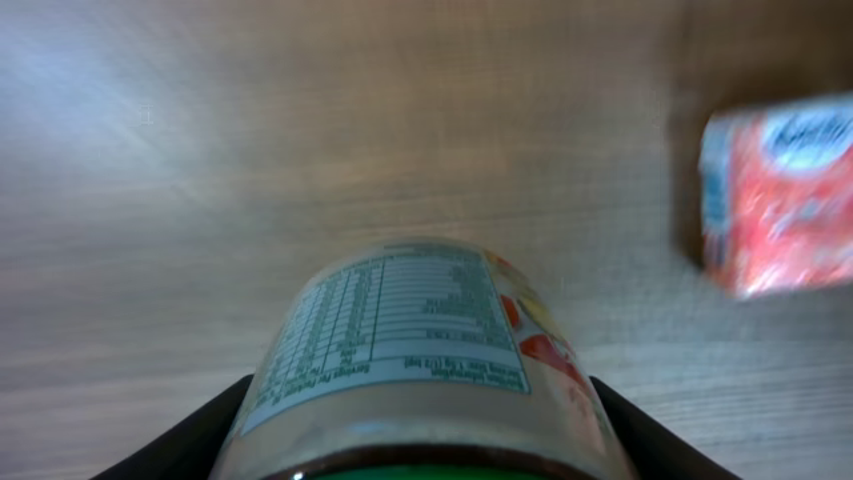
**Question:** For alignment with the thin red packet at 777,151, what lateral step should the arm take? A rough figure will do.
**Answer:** Right: 13 cm

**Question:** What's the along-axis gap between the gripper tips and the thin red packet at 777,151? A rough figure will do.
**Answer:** Approximately 9 cm

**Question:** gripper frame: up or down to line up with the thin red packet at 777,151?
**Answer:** Up

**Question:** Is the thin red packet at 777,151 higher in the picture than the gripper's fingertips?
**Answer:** Yes

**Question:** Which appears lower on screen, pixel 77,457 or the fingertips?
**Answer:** Pixel 77,457

